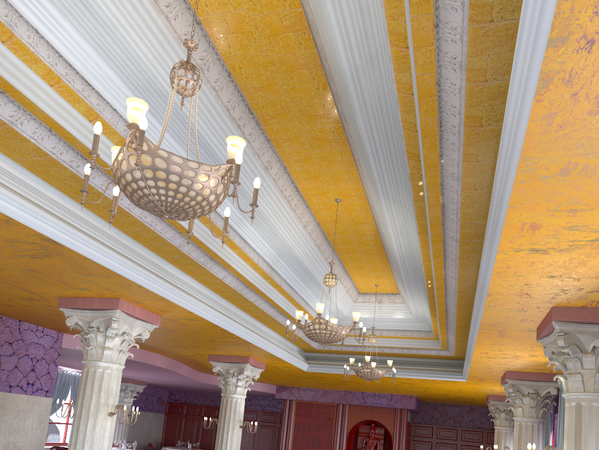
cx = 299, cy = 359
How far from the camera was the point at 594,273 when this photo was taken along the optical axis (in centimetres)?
430

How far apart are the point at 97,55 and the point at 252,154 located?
2.06 m

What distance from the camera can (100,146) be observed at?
14.6 ft

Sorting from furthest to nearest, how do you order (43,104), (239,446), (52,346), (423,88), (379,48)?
(239,446)
(52,346)
(43,104)
(379,48)
(423,88)

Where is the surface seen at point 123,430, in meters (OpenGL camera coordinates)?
(-6.35, -2.55, -18.03)

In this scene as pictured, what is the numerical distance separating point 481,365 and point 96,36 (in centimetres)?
807

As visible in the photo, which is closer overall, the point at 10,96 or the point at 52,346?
the point at 10,96

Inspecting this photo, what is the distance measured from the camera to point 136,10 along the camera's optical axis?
3724 millimetres

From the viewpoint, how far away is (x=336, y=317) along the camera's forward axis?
11964mm

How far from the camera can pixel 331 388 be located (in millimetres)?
17109

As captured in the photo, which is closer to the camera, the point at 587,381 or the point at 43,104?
the point at 43,104

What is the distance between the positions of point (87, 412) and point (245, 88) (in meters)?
4.75

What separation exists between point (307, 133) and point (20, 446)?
817 centimetres

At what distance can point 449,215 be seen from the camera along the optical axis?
4.81 metres

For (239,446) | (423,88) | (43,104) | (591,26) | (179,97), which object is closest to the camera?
(591,26)

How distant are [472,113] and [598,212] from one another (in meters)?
1.03

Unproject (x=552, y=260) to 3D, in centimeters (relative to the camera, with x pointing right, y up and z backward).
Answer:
(207, 81, -410)

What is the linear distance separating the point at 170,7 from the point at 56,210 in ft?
7.04

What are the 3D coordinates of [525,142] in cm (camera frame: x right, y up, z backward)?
(116, 112, -259)

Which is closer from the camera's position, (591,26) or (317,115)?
(591,26)

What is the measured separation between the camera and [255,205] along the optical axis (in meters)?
3.00

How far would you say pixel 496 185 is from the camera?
10.5 feet

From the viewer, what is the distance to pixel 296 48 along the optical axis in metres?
4.36
